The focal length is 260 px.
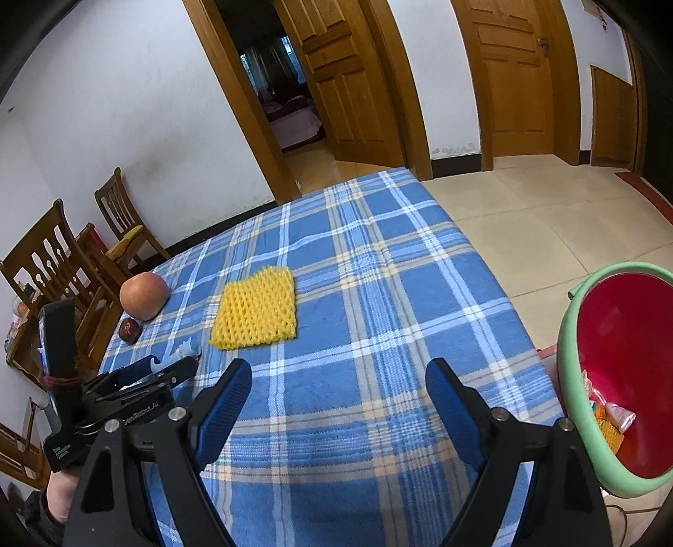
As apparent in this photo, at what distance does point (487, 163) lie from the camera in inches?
51.18

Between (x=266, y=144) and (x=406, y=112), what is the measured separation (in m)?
0.803

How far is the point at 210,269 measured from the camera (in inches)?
13.03

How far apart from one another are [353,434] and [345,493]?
39 millimetres

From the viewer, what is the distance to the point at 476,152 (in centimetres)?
126.1

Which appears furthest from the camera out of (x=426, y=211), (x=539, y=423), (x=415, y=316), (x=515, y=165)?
(x=515, y=165)

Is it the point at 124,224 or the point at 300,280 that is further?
the point at 124,224

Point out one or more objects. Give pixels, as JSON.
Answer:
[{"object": "bin", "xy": [623, 378]}]

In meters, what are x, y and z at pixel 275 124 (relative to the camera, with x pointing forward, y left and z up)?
(2.650, 0.760, 2.081)

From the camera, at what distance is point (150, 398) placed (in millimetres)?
135

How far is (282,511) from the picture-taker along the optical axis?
0.115 metres

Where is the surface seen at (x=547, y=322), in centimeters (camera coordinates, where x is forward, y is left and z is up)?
(64.1, -69.3, -9.8)

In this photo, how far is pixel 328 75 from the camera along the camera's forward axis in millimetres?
1383

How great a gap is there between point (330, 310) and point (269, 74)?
400.9cm

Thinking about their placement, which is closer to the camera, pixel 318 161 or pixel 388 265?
pixel 388 265

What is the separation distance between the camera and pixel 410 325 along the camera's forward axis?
0.180 meters

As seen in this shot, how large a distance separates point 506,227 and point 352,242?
1062mm

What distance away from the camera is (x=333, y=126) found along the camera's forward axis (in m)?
1.795
